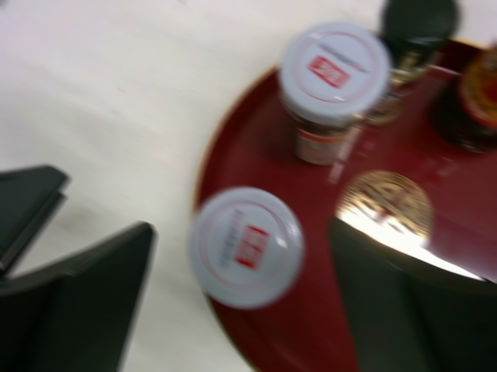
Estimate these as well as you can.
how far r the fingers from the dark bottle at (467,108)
181 mm

